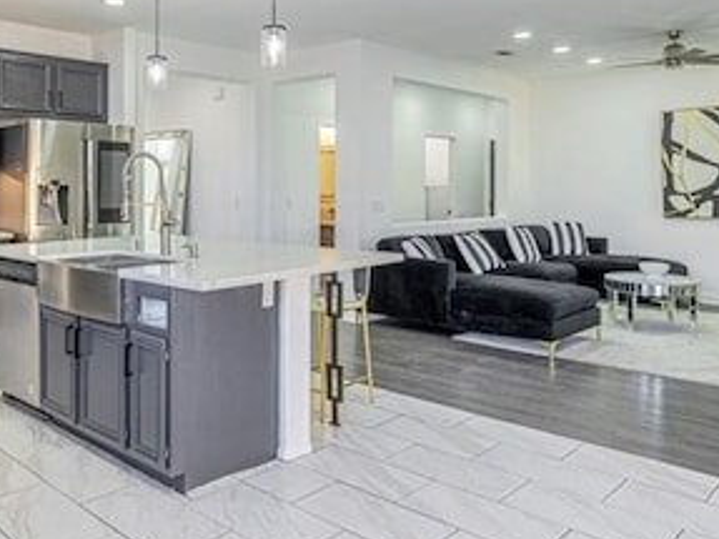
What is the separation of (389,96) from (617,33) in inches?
84.8

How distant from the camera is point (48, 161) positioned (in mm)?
5105

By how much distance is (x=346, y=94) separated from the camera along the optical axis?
6.53 meters

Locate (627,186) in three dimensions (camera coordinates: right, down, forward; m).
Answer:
(3.19, -1.05, 8.62)

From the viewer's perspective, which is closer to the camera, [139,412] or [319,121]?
[139,412]

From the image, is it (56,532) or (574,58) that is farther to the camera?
(574,58)

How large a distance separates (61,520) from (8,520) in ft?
0.67

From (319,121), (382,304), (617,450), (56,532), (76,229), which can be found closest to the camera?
(56,532)

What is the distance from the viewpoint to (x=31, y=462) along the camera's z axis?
3245 millimetres

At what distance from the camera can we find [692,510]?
10.1ft

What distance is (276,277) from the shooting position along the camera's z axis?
2970mm

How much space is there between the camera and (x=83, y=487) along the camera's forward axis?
3.02m

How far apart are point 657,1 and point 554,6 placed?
74 cm

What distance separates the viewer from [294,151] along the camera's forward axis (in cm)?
758

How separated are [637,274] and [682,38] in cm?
227

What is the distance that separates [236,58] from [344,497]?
502 centimetres

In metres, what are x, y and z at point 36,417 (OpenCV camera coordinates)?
(-1.79, 0.80, 3.81)

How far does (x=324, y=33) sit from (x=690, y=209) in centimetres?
473

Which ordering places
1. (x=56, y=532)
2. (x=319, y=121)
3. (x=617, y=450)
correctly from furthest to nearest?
(x=319, y=121) > (x=617, y=450) > (x=56, y=532)

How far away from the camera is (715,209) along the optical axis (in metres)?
8.01

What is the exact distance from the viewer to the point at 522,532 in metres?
2.81

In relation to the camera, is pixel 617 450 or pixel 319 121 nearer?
pixel 617 450

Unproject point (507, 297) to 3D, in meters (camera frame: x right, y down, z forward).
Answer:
(1.14, 0.18, 5.69)
